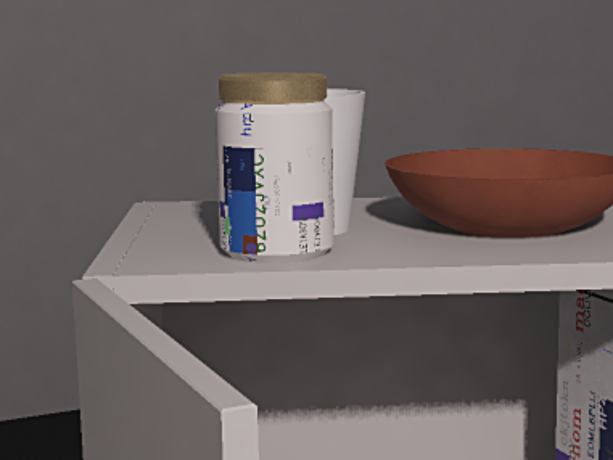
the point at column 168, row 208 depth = 0.890 meters
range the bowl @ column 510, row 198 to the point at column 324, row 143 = 0.120 meters
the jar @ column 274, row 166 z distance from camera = 0.669 meters
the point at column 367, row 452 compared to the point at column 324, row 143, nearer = The point at column 324, row 143
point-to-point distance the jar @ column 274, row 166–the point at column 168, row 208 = 0.237 meters
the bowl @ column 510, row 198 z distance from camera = 0.703 meters
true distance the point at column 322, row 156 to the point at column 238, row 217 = 0.060 meters
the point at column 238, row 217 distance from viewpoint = 0.682 meters
